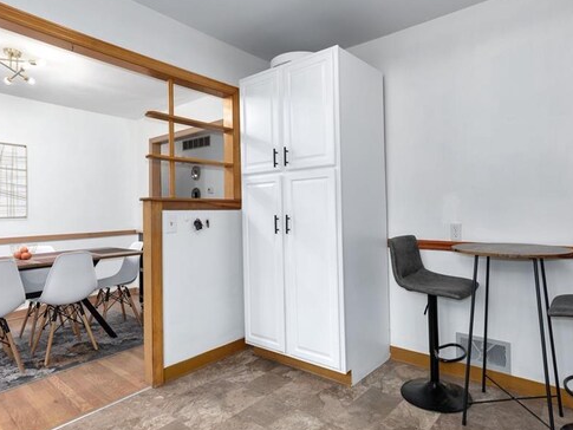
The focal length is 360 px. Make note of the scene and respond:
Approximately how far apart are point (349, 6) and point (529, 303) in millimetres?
2280

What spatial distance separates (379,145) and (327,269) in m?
1.06

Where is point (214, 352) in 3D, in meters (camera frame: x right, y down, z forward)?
(-0.55, 1.06, 2.85)

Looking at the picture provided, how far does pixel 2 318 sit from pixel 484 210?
3.62 m

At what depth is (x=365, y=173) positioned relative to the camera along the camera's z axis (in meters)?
2.53

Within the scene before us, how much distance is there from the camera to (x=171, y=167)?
2719 millimetres

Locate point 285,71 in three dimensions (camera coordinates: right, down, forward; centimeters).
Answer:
(0, -103, 255)

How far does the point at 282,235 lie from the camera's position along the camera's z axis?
2.61 meters

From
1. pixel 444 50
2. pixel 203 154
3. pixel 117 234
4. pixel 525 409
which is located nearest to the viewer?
pixel 525 409

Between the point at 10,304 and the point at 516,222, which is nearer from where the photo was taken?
the point at 516,222

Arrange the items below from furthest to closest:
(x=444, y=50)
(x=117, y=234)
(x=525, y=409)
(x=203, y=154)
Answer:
(x=117, y=234) > (x=203, y=154) > (x=444, y=50) > (x=525, y=409)

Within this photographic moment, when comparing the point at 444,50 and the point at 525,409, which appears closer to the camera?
the point at 525,409

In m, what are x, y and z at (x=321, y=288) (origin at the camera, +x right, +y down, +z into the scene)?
(0.24, 0.49, 2.40)

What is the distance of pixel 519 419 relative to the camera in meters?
1.92

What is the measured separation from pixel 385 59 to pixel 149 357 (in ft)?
9.21

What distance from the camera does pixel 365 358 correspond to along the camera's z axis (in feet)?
8.24

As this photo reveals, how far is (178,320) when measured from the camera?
264cm

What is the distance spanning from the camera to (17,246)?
4.06m

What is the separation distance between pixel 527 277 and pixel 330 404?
4.80ft

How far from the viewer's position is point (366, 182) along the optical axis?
2546mm

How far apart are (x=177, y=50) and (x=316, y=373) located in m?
2.56

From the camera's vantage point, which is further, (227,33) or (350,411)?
(227,33)

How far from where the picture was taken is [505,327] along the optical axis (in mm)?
2266
